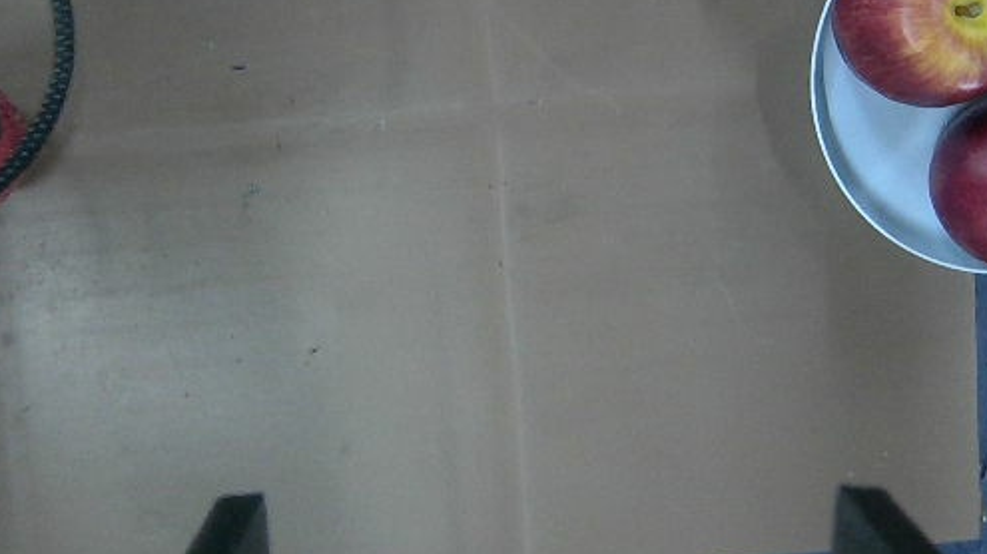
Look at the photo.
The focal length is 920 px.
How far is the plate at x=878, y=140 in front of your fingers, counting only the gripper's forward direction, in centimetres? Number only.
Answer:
27.0
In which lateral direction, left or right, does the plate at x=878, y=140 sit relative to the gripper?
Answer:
right
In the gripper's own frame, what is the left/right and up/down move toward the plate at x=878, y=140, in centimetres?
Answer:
17.2 right and 5.1 up
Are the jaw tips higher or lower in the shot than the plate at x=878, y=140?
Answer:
lower
